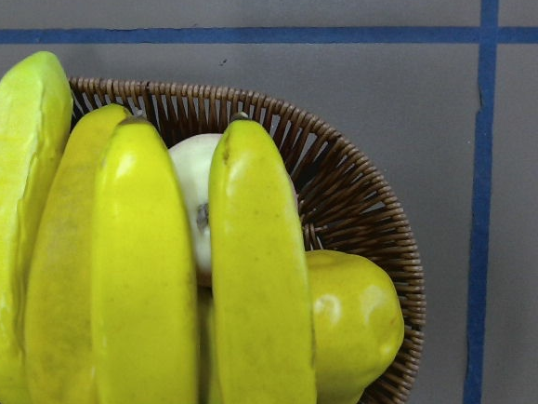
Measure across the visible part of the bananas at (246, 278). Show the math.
Physical size ≈ 3.6 cm
Opposite edges: (212, 280), (308, 275)
Apparent size = √((308 − 212)² + (280 − 275)²) = 96 px
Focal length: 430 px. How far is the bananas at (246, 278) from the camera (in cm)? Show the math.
Distance = focal length × physical size ÷ apparent size = 430 × 3.6 ÷ 96 = 16.1 cm
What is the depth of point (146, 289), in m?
0.157
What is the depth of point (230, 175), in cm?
16.2
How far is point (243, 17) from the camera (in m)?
0.274
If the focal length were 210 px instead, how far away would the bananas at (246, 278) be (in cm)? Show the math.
Distance = focal length × physical size ÷ apparent size = 210 × 3.6 ÷ 96 = 7.9 cm
